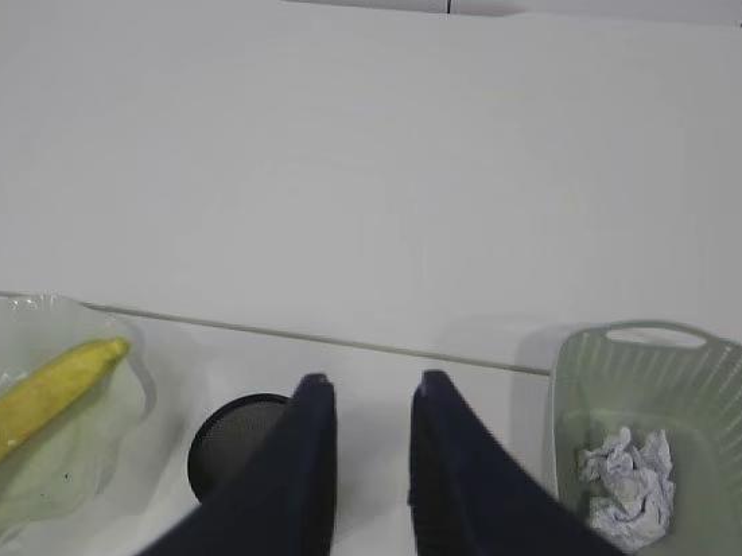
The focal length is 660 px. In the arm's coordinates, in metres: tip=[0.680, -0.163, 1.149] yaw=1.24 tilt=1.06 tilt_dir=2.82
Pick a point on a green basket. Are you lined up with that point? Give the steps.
Green basket: at (734, 541)
Spot straight below the gripper: below the image
Gap right in the image ≈ 0.242 m
Gap up in the image ≈ 0.052 m
Image right, in the arm's axes = (cos(yaw), sin(yaw)) = (cos(1.24), sin(1.24)) = (0.325, 0.946)
Image up, in the arm's axes = (-sin(yaw), cos(yaw)) = (-0.946, 0.325)
Move = gap right × image right + gap up × image up = 0.242 × (0.325, 0.946) + 0.052 × (-0.946, 0.325) = (0.029, 0.246) m
Target = tip + move = (0.680, -0.163) + (0.029, 0.246) = (0.709, 0.083) m
Length of the move = √(0.029² + 0.246²) = 0.248 m
Lined up (within 0.02 m)? 0.248 ≥ 0.02, so no
